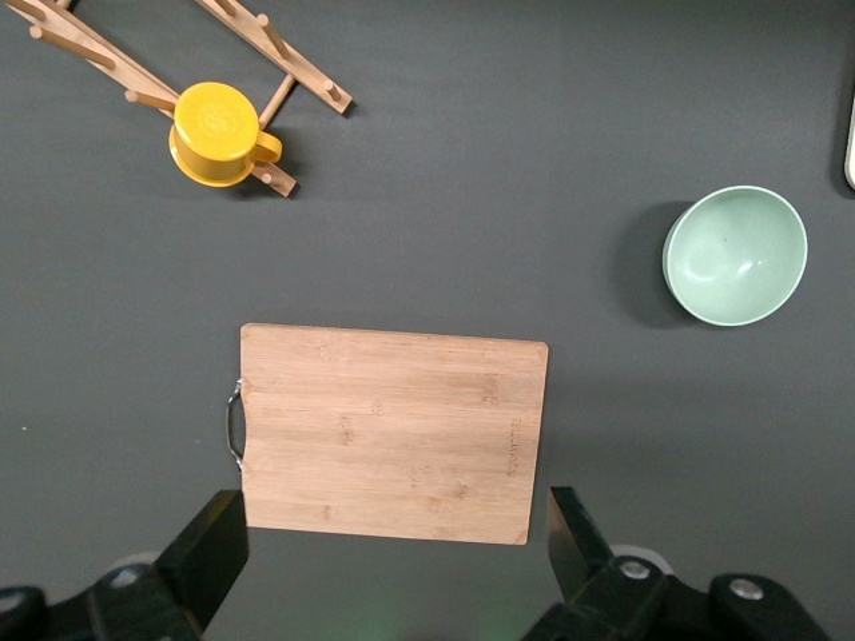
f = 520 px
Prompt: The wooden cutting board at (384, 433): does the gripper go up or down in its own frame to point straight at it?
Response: down

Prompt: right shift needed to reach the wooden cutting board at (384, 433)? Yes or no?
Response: no

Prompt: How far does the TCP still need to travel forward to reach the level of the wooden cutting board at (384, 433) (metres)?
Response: 0.408 metres

